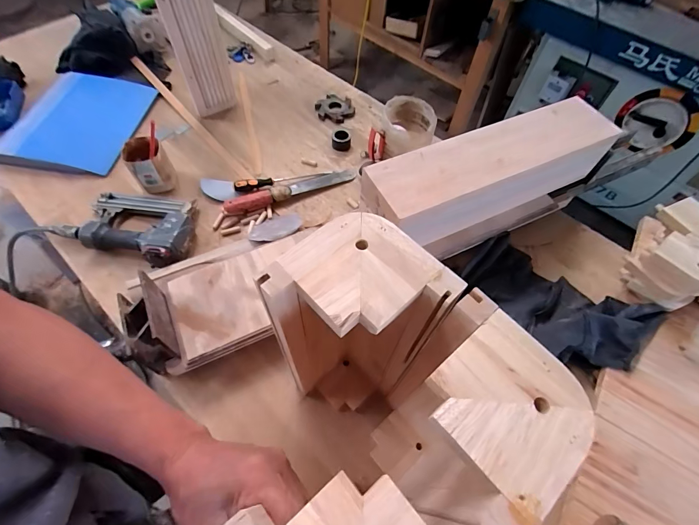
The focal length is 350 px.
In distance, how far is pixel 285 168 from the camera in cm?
84.0

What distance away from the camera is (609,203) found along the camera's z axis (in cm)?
159.8

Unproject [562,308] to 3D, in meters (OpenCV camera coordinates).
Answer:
(0.398, 0.086, 0.664)

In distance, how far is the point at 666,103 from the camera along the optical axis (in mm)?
1262

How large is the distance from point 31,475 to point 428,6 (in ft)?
6.85

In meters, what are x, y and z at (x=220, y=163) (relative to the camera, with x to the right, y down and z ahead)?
(-0.303, -0.231, 0.831)

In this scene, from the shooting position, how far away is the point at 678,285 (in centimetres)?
59.0

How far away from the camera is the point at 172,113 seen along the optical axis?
89.2 centimetres

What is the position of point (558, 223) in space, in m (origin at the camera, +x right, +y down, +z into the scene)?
(0.455, -0.085, 0.773)

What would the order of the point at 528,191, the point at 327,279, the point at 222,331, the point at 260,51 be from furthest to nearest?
1. the point at 260,51
2. the point at 528,191
3. the point at 222,331
4. the point at 327,279

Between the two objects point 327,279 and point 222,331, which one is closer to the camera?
point 327,279

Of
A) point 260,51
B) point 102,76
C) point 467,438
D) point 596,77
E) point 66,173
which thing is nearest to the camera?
point 467,438

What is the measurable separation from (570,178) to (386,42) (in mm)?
1696

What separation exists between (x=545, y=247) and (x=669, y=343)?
0.847 ft

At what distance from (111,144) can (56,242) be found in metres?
0.32

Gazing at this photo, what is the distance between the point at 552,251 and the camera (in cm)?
74.4

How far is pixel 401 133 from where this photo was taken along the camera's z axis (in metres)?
0.74

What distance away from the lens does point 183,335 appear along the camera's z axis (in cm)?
55.4

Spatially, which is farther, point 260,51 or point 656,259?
point 260,51

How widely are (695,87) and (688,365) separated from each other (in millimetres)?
1131

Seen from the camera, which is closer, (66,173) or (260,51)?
(66,173)

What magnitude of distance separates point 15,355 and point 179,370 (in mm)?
279

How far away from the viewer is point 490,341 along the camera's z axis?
25.3 centimetres
